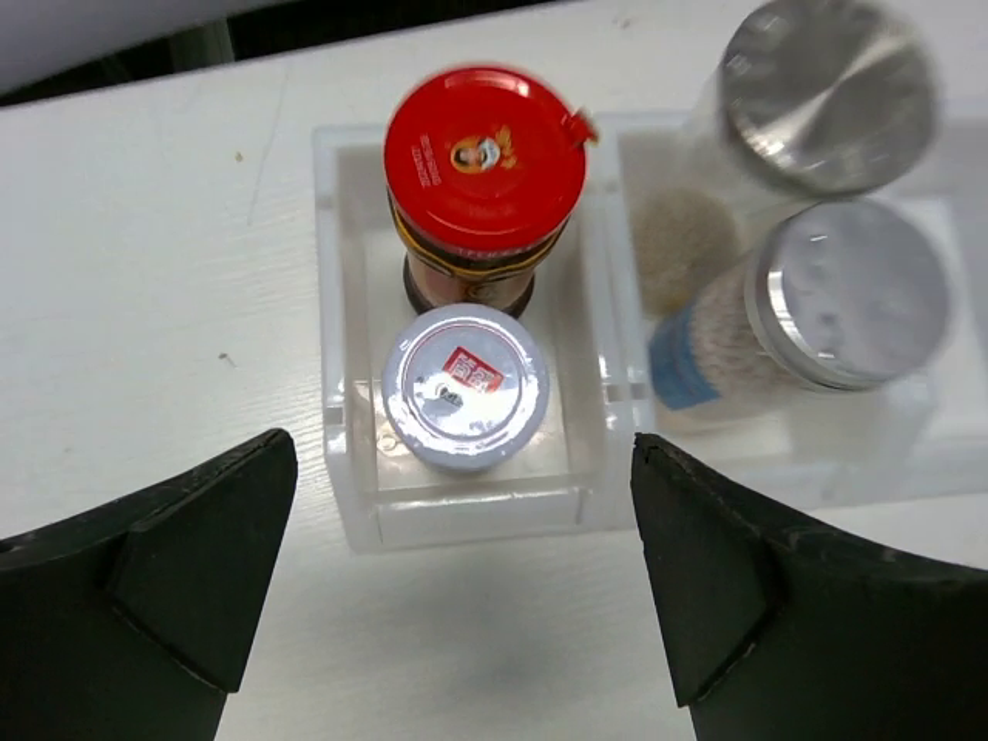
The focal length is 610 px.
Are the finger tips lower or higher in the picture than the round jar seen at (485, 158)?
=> lower
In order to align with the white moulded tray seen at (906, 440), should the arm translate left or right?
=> right
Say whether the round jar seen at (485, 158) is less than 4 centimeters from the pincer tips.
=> no
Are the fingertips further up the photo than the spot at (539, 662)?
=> yes
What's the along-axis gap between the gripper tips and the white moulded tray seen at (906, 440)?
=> about 6.8 centimeters
